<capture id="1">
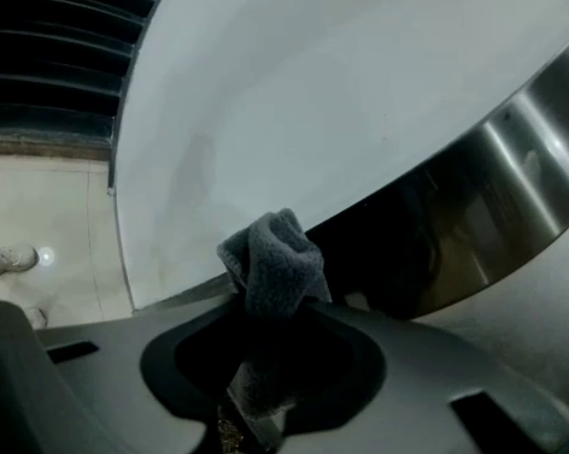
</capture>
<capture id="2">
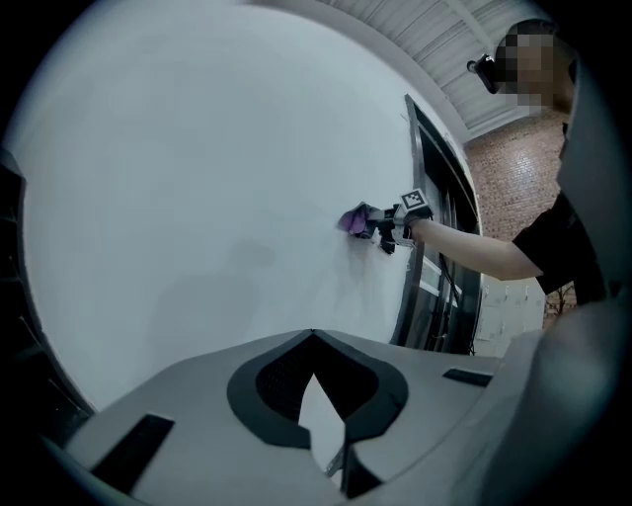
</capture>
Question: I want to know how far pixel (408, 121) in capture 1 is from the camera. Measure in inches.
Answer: 4.0 in

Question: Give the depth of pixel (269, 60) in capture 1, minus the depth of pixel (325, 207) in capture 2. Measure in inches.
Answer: -11.1 in

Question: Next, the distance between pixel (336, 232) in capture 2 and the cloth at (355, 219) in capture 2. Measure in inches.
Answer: 3.2 in

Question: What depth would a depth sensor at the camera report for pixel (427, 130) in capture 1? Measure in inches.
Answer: 3.8 in

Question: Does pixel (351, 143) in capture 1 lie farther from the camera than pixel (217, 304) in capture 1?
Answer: yes

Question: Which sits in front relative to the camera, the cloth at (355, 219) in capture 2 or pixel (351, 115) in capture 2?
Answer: the cloth at (355, 219) in capture 2

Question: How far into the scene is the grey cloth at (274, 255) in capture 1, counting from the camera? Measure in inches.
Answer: 3.1 in

